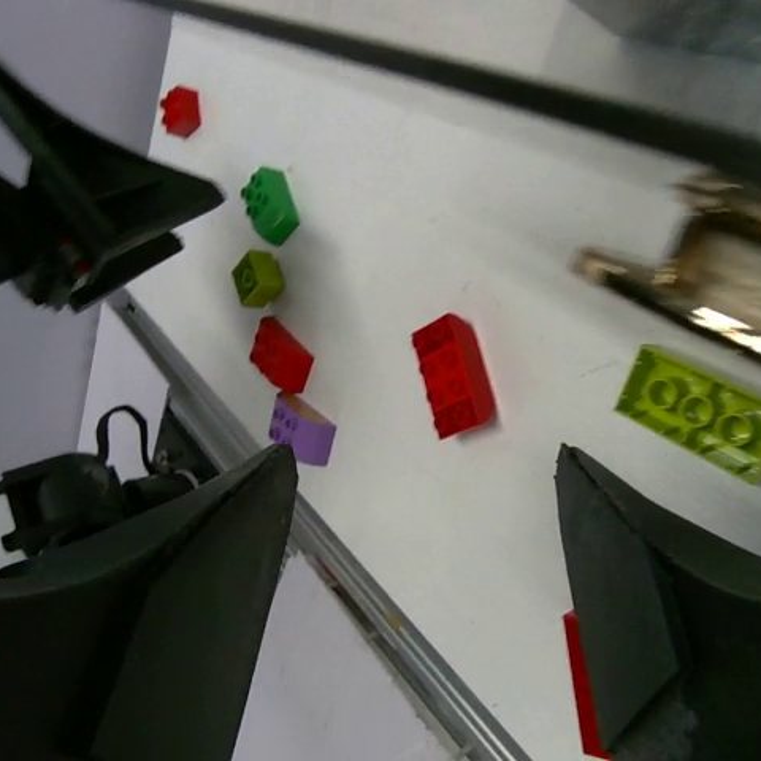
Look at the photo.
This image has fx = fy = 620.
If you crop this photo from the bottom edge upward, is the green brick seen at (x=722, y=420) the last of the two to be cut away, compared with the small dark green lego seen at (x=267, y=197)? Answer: No.
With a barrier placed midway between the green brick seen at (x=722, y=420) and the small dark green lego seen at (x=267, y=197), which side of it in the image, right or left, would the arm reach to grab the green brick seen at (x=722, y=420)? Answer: Right.
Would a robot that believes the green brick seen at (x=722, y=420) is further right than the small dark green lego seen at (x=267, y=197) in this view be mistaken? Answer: No.
